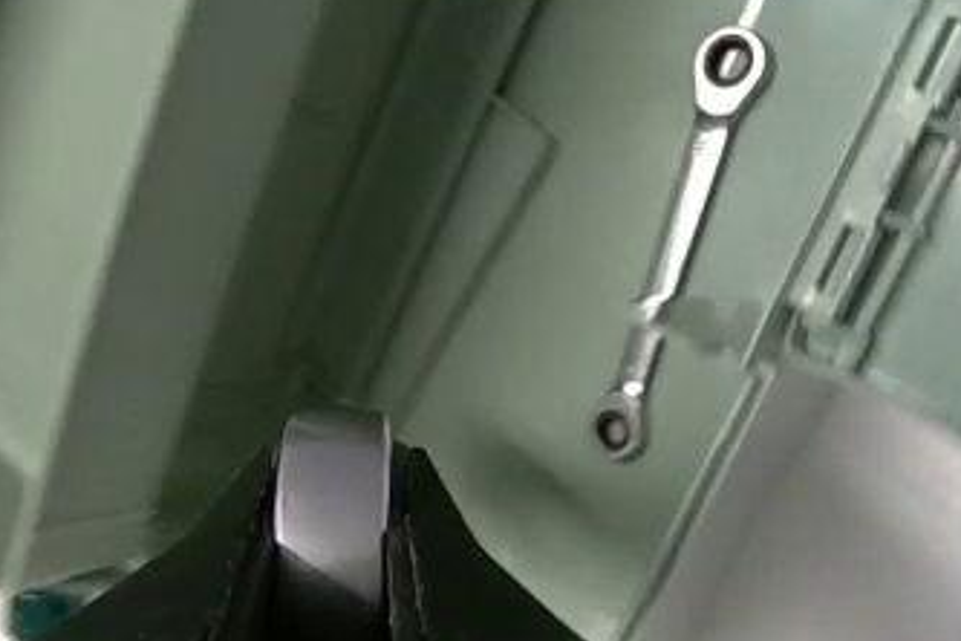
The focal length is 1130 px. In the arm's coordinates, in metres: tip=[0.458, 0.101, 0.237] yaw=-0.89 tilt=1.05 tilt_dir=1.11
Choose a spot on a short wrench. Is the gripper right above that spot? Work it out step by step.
Short wrench: pixel (679, 243)
Going straight down, the gripper lands at: (830, 416)
Offset right in the image ≈ -0.044 m
Offset up in the image ≈ 0.052 m
Image right, in the arm's axes = (cos(yaw), sin(yaw)) = (cos(-0.89), sin(-0.89)) = (0.629, -0.777)
Image up, in the arm's axes = (-sin(yaw), cos(yaw)) = (0.777, 0.629)
Move = offset right × image right + offset up × image up = -0.044 × (0.629, -0.777) + 0.052 × (0.777, 0.629) = (0.013, 0.067) m
Goal = tip + move = (0.458, 0.101) + (0.013, 0.067) = (0.471, 0.168) m
Distance to move = √(0.013² + 0.067²) = 0.068 m
Lined up (within 0.02 m)? 0.068 ≥ 0.02, so no
